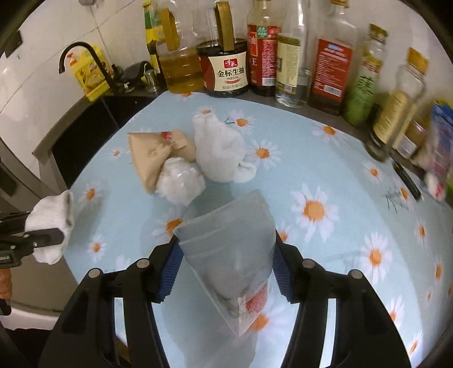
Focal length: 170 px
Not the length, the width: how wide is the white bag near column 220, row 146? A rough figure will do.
roughly 0.06 m
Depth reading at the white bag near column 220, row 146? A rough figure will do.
roughly 0.17 m
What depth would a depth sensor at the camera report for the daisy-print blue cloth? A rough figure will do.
roughly 0.17 m
